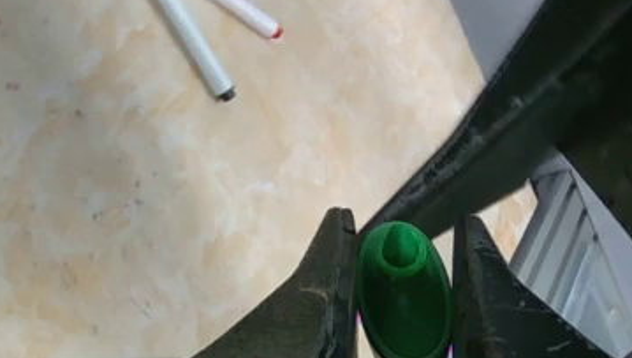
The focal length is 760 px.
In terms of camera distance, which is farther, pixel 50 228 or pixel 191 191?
pixel 191 191

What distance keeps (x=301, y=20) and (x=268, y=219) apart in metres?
0.122

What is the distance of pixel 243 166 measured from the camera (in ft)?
1.250

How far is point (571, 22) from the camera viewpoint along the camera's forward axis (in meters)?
0.158

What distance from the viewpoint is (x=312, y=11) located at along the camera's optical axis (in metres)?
0.446

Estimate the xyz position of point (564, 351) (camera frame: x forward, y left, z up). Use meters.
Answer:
(0.082, -0.027, -0.019)

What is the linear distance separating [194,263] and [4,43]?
11.9 cm

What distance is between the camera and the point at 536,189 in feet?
2.251

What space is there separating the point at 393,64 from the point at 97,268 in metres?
0.258

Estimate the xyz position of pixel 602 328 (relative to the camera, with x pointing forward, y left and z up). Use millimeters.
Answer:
(676, -263, -137)

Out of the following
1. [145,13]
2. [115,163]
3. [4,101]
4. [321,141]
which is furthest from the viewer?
[321,141]

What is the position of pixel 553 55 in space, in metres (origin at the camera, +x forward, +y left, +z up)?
(0.161, -0.052, 0.027)

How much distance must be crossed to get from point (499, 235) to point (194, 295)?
0.294 metres

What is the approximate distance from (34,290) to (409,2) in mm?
337

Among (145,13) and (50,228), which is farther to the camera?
(145,13)

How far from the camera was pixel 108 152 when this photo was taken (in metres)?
0.324

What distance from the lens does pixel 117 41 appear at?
337mm

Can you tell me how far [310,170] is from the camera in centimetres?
41.8

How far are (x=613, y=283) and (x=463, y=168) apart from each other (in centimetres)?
61.6

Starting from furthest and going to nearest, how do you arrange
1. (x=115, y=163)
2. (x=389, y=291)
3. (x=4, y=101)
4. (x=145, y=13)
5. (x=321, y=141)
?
(x=321, y=141), (x=145, y=13), (x=115, y=163), (x=4, y=101), (x=389, y=291)

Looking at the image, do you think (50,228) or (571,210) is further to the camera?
(571,210)

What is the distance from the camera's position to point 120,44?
33.8cm

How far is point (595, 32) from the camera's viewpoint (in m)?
0.155
